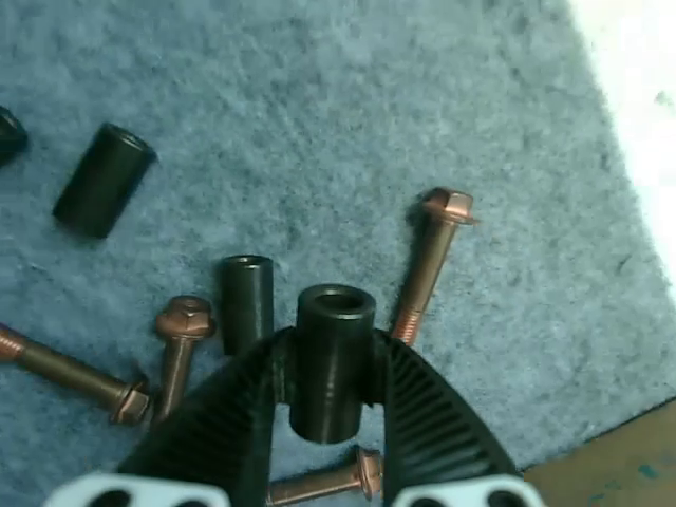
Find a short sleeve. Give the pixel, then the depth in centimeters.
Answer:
(245, 301), 16.2 centimeters

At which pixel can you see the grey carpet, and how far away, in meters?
(317, 94), 0.163 meters

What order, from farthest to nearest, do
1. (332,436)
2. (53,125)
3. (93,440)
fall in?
(93,440), (53,125), (332,436)

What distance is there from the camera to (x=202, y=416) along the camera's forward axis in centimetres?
9.0

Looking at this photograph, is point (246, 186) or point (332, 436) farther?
point (246, 186)

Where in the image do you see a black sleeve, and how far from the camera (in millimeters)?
[334, 390], 113 millimeters

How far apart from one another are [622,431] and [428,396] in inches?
5.90

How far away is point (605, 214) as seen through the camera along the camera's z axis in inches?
7.27

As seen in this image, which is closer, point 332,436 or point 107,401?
point 332,436

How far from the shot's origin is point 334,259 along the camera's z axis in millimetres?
177

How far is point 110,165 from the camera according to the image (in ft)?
0.48

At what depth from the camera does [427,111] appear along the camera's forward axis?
0.17 m

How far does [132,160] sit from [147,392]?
0.268 feet

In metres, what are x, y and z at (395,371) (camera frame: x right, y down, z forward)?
(0.010, 0.027, 0.108)

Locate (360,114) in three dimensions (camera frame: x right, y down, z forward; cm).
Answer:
(0.4, -4.9, 16.6)

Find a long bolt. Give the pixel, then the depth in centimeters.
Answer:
[428, 263], 17.1 centimeters

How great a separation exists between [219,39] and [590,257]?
15.8 centimetres

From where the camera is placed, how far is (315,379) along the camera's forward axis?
11.2cm

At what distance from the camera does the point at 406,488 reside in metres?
0.08

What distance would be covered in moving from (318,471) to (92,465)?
8.7 centimetres

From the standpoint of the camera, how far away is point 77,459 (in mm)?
183
